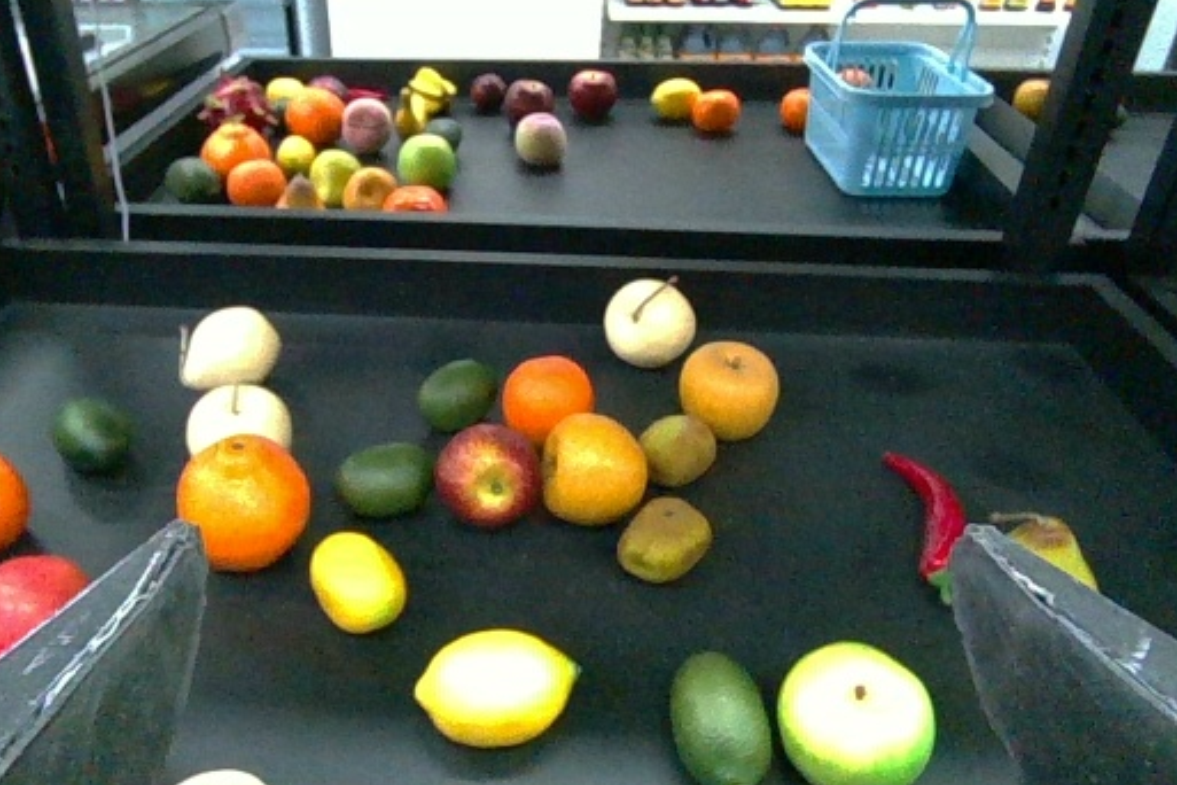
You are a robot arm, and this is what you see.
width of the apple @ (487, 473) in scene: 8.2 centimetres
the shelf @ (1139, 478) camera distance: 78.8 centimetres
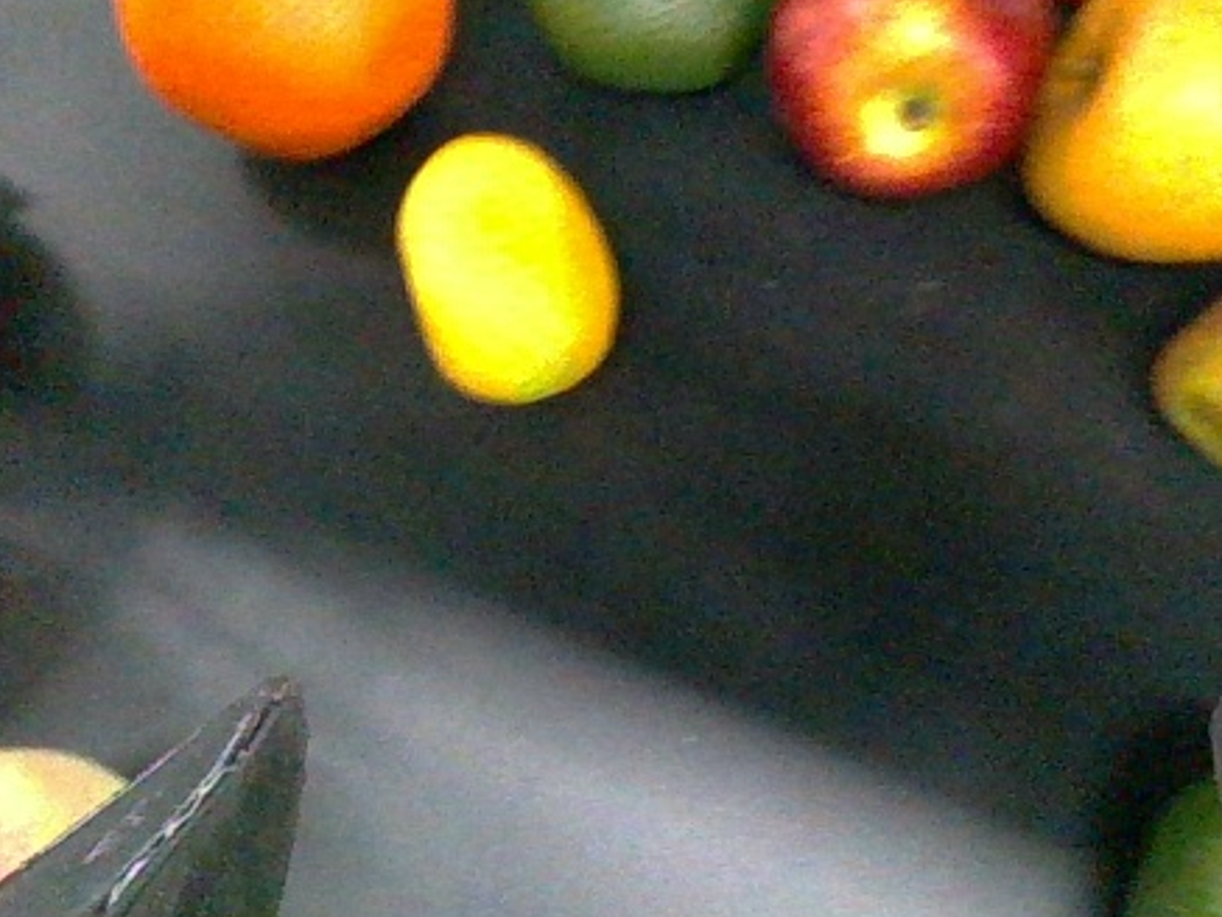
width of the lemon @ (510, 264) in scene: 5.8 centimetres
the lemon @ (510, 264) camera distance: 30.1 centimetres
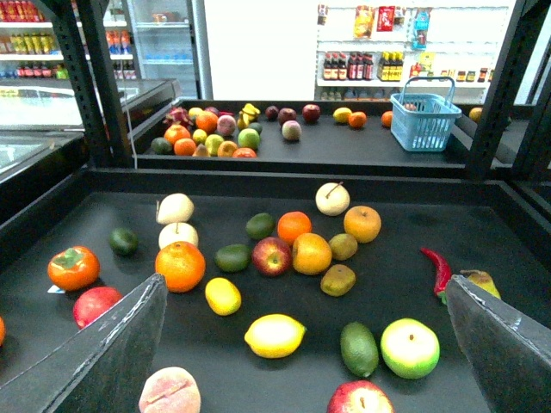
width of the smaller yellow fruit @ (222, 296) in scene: 7.7 centimetres
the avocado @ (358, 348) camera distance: 52.5 centimetres
